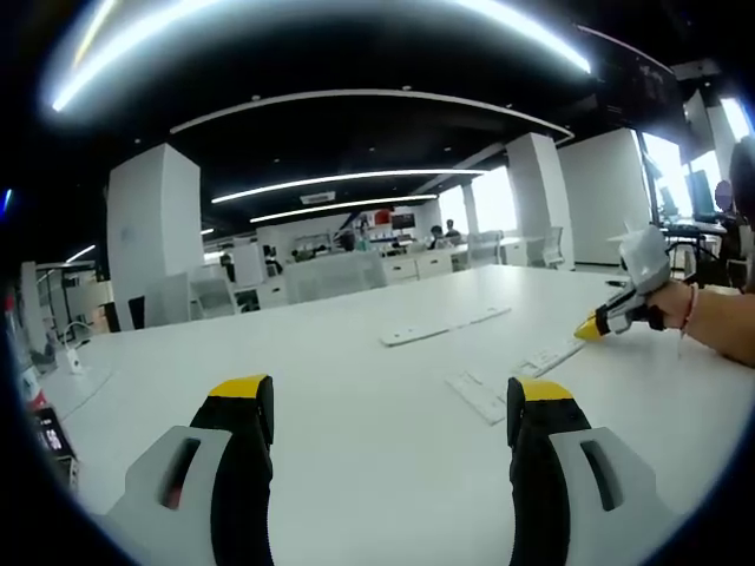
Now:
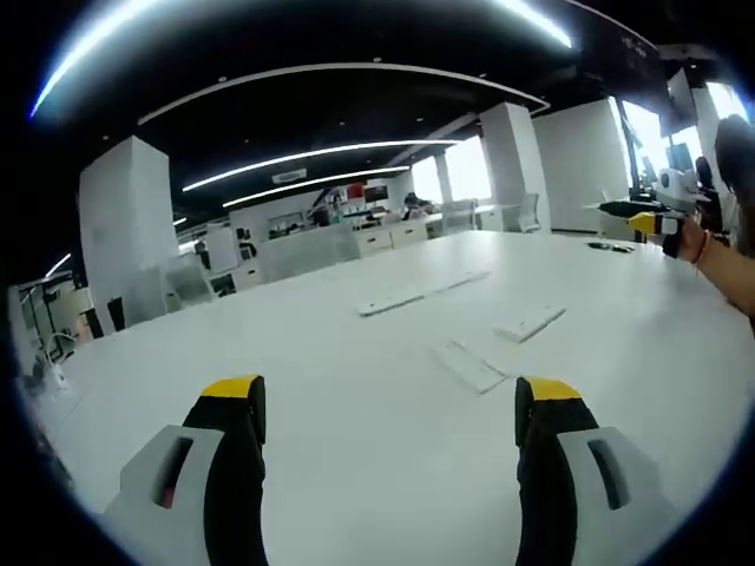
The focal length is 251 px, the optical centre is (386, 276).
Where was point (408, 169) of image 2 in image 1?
[435, 198]
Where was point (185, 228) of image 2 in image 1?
[212, 238]
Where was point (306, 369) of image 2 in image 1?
[328, 392]
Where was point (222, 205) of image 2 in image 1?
[249, 221]
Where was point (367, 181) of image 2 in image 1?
[394, 207]
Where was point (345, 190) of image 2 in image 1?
[372, 215]
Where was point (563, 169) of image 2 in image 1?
[587, 200]
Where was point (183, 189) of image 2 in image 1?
[212, 200]
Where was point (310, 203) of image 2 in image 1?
[338, 226]
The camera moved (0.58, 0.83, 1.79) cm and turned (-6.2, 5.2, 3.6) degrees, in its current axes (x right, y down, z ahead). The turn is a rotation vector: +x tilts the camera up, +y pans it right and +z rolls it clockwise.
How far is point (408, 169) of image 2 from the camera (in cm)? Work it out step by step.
Match in image 1: (435, 198)
Lens distortion: too large to triangulate
Estimated depth ≈ 551.0 cm
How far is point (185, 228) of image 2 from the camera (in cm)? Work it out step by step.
Match in image 1: (212, 238)
Lens distortion: too large to triangulate
Estimated depth ≈ 448.5 cm
